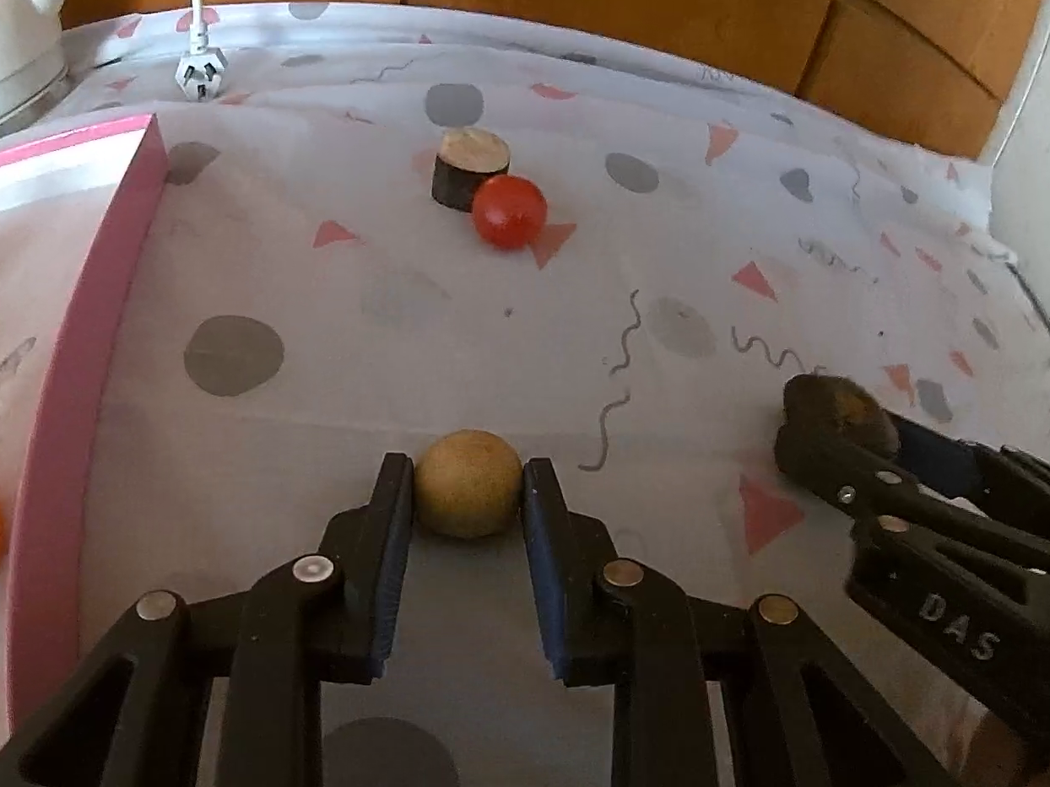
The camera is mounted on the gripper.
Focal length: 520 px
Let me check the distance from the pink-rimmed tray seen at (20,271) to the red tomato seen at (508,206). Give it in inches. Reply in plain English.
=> Measured in 3D, the distance from the pink-rimmed tray seen at (20,271) to the red tomato seen at (508,206) is 7.8 inches.
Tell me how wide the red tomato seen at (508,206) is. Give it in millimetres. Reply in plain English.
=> The real-world width of the red tomato seen at (508,206) is close to 28 millimetres.
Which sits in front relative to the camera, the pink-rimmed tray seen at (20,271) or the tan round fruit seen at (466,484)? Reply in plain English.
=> The nearer to the camera, of the pink-rimmed tray seen at (20,271) and the tan round fruit seen at (466,484), is the tan round fruit.
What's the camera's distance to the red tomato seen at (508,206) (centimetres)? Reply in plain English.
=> From the viewpoint of this photo, the red tomato seen at (508,206) is 18.9 centimetres away.
